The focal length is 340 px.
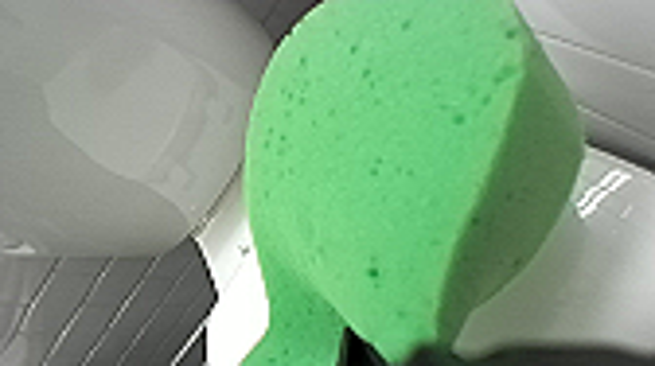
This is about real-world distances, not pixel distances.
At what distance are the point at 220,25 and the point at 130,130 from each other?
0.467 ft

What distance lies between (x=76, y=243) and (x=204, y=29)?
0.273 meters

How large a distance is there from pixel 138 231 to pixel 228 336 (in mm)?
173

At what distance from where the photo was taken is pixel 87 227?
1.196 ft

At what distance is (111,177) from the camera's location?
0.342 metres

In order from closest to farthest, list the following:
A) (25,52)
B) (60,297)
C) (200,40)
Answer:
(25,52) → (200,40) → (60,297)

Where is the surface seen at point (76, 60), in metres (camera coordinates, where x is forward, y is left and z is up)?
(0.287, 0.205, 0.107)

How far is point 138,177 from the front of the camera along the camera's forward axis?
13.99 inches

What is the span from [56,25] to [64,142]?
3.88 inches

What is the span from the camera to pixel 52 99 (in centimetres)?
29.0

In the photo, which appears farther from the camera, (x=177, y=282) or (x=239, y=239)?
(x=177, y=282)

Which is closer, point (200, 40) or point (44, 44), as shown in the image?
point (44, 44)

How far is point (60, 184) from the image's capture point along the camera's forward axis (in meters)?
0.324

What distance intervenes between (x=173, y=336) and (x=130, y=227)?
60.7cm

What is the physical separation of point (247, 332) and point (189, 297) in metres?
0.579

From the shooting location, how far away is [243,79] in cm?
38.0

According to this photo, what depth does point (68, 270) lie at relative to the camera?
59.8cm

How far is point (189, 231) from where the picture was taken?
438mm

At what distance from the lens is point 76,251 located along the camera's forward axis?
15.27 inches

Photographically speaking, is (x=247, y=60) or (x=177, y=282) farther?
(x=177, y=282)

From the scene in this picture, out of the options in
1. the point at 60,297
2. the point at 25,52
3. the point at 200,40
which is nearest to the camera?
the point at 25,52

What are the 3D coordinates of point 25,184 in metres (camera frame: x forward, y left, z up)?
(0.311, 0.270, 0.001)

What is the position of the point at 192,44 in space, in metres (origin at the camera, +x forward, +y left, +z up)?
(0.338, 0.125, 0.141)
